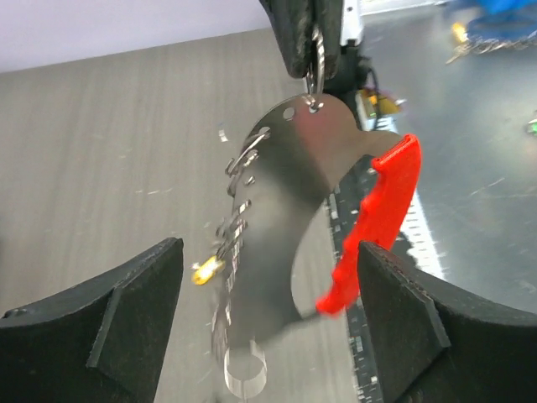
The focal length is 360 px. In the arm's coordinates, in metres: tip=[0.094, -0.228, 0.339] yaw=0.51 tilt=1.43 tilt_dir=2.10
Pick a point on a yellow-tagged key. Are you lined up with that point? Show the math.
Yellow-tagged key: at (207, 270)
Going straight down, the gripper lands at: (321, 364)
Error right in the picture: about -0.146 m
Error up in the picture: about 0.120 m
Picture right, in the arm's axes = (cos(yaw), sin(yaw)) = (cos(0.51), sin(0.51)) = (0.873, 0.488)
Picture up, in the arm's axes = (-sin(yaw), cos(yaw)) = (-0.488, 0.873)
Move = error right * picture right + error up * picture up = -0.146 * (0.873, 0.488) + 0.120 * (-0.488, 0.873) = (-0.186, 0.034) m
New position = tip + move = (0.094, -0.228) + (-0.186, 0.034) = (-0.092, -0.194) m
Length of the move = sqrt((-0.186)^2 + 0.034^2) = 0.189 m
Lined up (within 0.02 m)? 0.189 >= 0.02, so no
